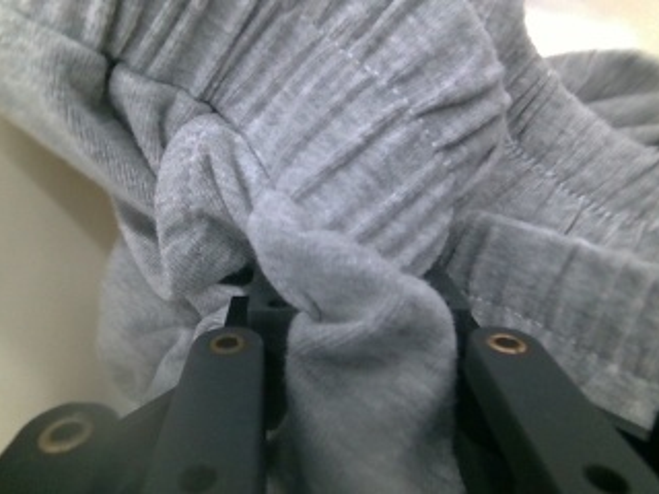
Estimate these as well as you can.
The distance between the lens and the grey ribbed garment at (359, 155) is 0.086 m.
The distance between the lens and pixel (324, 128) is 0.087 m.
The distance between the lens and pixel (501, 363) is 0.071 m.
The distance between the lens and pixel (217, 375) is 0.065 m.
The distance between the lens and pixel (379, 99) is 0.086 m.
The distance between the lens and pixel (330, 101) is 0.086 m.
Taking depth into account, the grey ribbed garment at (359, 155) and pixel (501, 363) are 0.044 m apart.
